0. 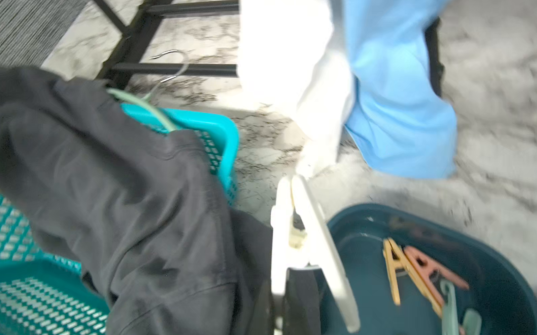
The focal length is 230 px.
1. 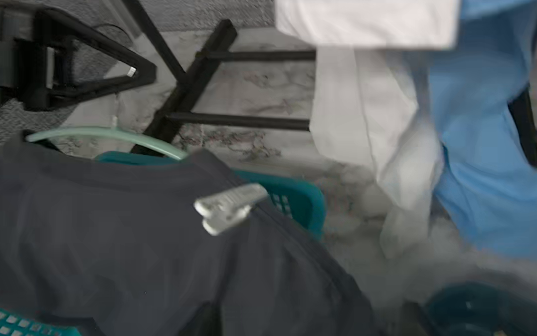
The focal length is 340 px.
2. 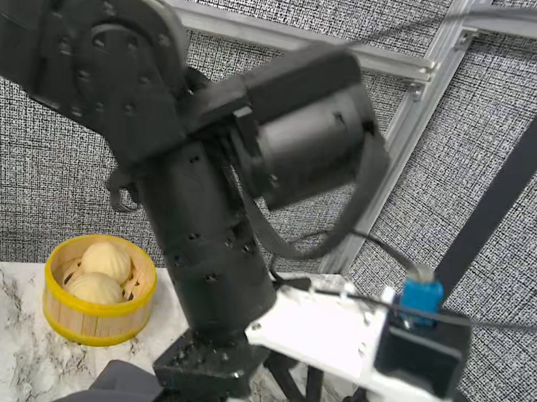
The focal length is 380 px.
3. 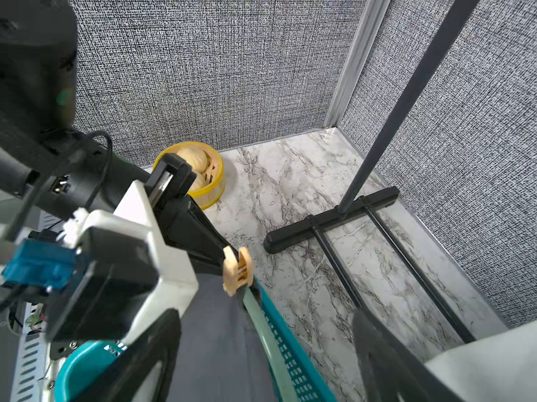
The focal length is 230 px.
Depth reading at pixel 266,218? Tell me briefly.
Pixel 266,218 sits about 559 mm away.
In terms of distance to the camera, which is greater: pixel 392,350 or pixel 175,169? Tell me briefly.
Pixel 175,169, it's more distant.
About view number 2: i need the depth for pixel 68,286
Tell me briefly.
Estimated at 481 mm.
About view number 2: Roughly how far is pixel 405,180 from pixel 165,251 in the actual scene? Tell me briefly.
They're about 707 mm apart.
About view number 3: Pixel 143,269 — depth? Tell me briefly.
89 mm.
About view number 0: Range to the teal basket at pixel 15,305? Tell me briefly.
Depth: 276 mm.
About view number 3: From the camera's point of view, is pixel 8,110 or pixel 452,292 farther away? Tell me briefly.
I think pixel 452,292.
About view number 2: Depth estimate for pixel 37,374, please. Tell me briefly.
397 mm from the camera.
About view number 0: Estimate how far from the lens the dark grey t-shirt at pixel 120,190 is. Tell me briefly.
It's roughly 234 mm from the lens.
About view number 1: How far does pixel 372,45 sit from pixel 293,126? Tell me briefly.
Estimated: 411 mm.
